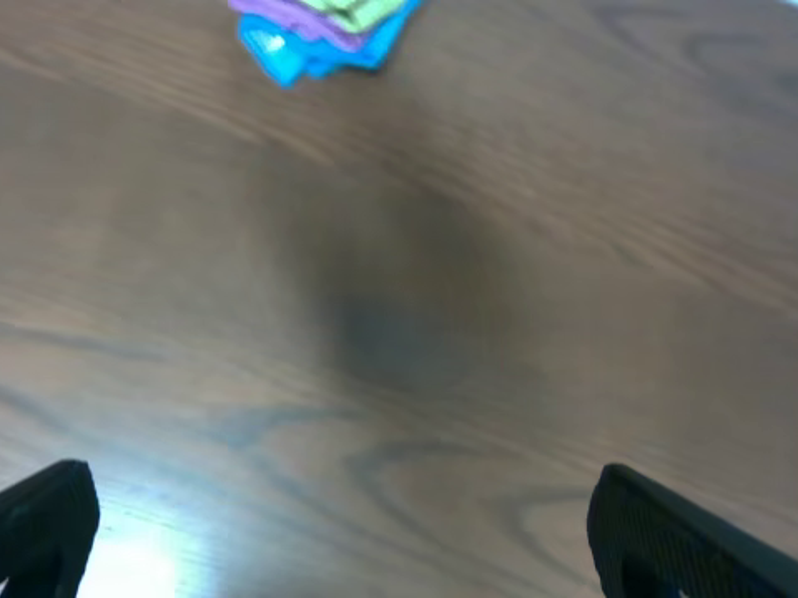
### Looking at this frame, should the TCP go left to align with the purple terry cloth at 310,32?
yes

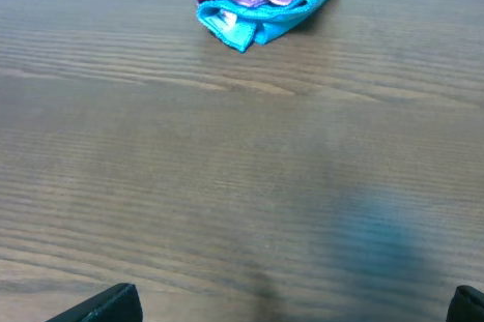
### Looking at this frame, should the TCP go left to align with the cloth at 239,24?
yes

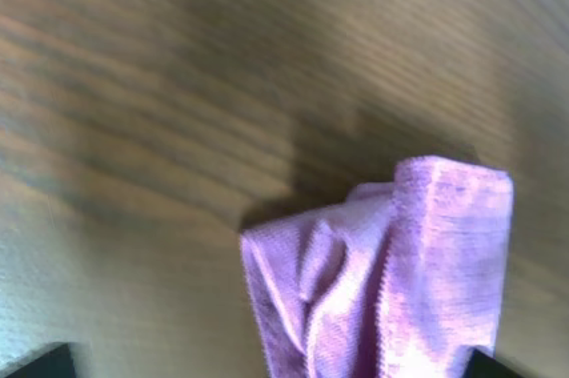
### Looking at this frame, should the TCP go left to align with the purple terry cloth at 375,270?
no

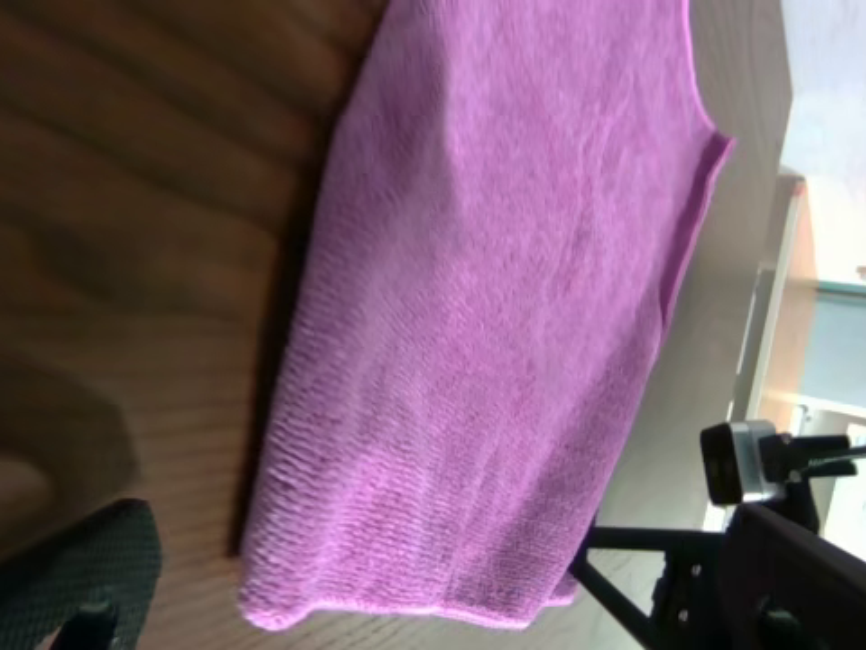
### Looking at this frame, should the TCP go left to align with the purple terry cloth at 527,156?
no

